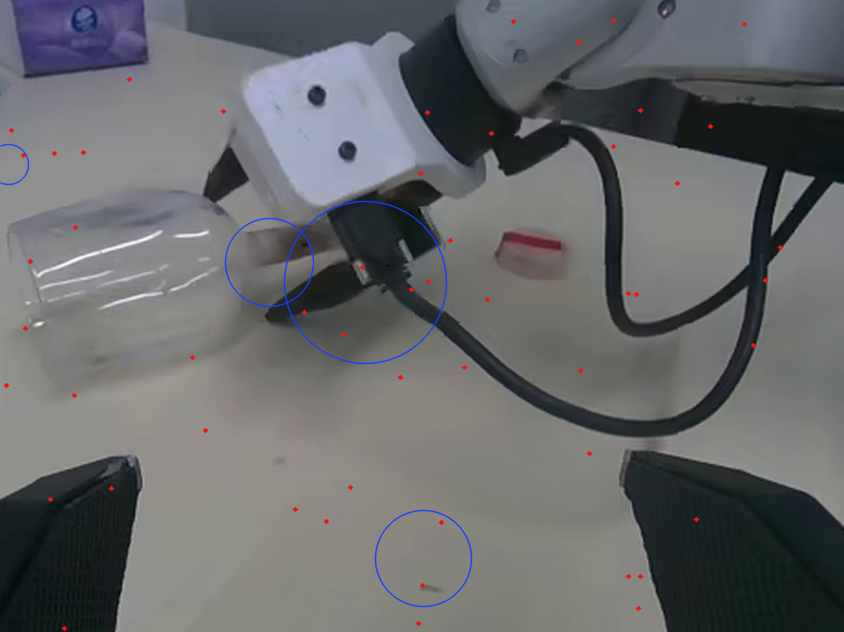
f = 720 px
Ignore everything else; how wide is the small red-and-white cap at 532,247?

Approx. 40 millimeters

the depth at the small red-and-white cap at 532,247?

Approx. 400 millimeters

